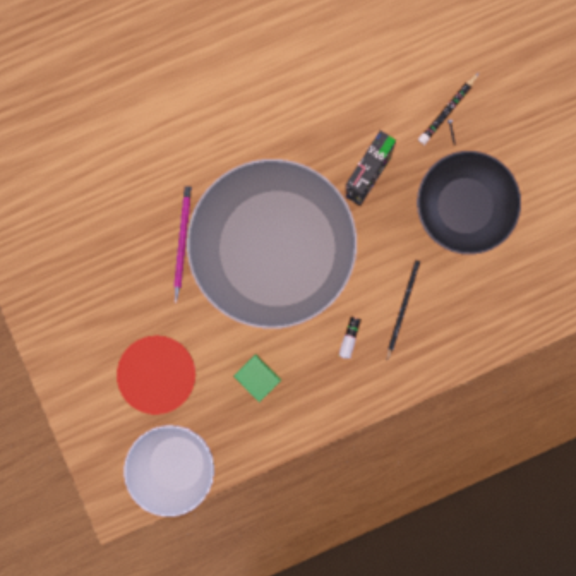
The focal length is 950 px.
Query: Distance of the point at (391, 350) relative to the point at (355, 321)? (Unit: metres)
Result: 0.057
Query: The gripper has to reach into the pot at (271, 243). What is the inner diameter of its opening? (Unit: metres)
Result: 0.188
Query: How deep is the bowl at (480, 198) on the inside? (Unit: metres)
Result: 0.034
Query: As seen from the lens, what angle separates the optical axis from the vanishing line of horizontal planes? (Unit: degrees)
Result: 86
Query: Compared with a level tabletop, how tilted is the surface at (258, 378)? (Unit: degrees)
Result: 0
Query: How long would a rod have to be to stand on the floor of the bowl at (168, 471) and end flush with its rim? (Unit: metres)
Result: 0.051
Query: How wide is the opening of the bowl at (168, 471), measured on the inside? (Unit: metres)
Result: 0.100
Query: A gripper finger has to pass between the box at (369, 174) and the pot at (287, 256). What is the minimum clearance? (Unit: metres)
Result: 0.008
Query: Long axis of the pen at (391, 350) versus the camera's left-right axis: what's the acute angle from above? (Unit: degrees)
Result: 72
